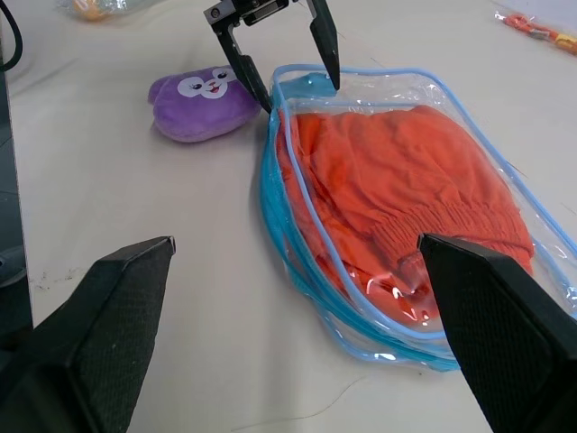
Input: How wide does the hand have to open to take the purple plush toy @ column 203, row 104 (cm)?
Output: My estimate is 7.6cm.
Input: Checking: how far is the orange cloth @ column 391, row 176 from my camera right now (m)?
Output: Depth: 0.244m.
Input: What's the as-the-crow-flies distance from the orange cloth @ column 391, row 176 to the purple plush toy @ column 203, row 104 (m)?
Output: About 0.154m, straight-line.
